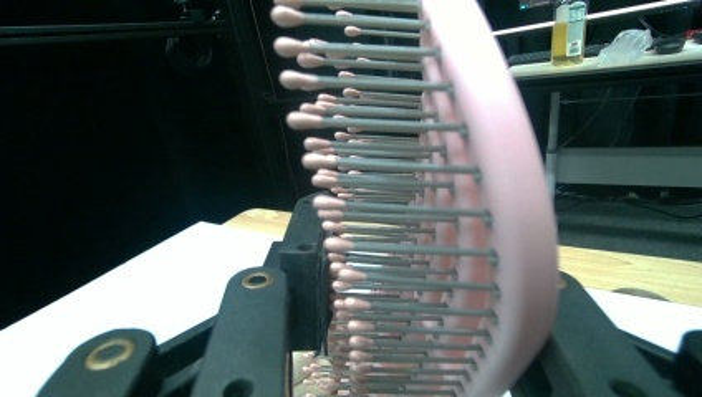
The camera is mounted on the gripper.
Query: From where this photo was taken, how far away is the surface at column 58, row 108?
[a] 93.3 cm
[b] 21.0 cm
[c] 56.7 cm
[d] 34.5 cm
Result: [a]
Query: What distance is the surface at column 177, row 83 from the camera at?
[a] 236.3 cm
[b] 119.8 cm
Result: [b]
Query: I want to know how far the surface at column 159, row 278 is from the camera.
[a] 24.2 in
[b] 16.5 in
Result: [b]
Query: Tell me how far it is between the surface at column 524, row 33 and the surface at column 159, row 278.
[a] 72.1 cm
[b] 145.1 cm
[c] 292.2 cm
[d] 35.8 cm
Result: [b]
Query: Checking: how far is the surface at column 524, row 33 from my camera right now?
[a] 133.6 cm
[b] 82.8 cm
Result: [a]
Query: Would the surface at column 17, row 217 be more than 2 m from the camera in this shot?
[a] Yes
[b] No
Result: [b]
